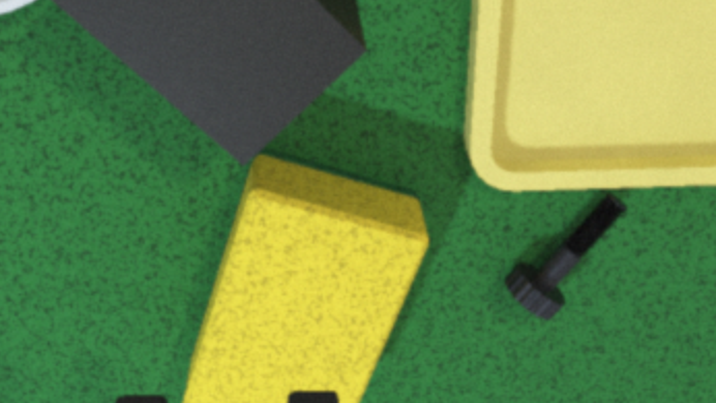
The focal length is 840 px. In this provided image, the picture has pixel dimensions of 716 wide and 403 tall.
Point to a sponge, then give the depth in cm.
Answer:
(303, 290), 29.2 cm

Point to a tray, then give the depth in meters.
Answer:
[714,5], 0.288 meters

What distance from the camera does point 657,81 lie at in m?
0.300

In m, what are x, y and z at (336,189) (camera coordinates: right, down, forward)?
(-0.008, -0.004, 0.295)

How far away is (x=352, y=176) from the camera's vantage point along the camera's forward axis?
309 millimetres

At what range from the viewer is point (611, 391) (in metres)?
0.370

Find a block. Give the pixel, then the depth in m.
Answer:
[214, 1], 0.216 m

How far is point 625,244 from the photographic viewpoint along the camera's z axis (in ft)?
1.098

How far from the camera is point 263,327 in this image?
299 mm

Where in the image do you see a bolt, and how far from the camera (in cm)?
[545,277], 32.1 cm

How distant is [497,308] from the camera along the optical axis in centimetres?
34.6

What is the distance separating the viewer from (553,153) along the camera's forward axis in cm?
31.1

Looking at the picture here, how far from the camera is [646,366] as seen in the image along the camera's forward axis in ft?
1.196
